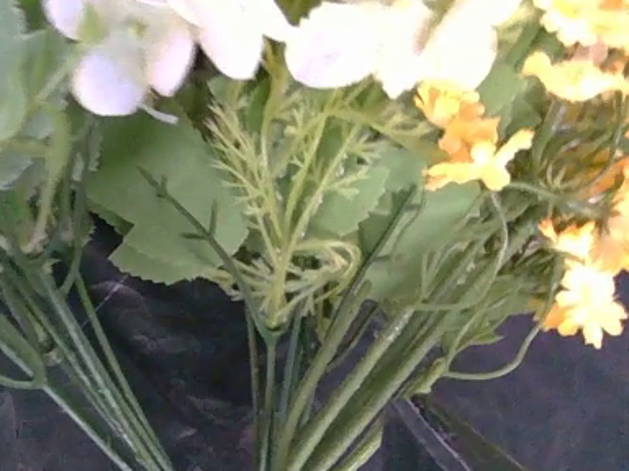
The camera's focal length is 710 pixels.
Need depth of the point at (330, 313) from the camera. In millimetres, please. Answer: 200
Is it more than 390 millimeters from the camera to the point at (603, 445)? Answer: no
Determine whether the point at (23, 224) is positioned at a distance of less than 90 millimeters from the camera. Answer: no
From the point at (603, 445), how far is the point at (140, 282) in millimetres? Answer: 184
Depth to the point at (547, 76), please. In millimetres, please. Answer: 162
the point at (151, 35) or the point at (140, 282) nearer to camera Answer: point at (151, 35)
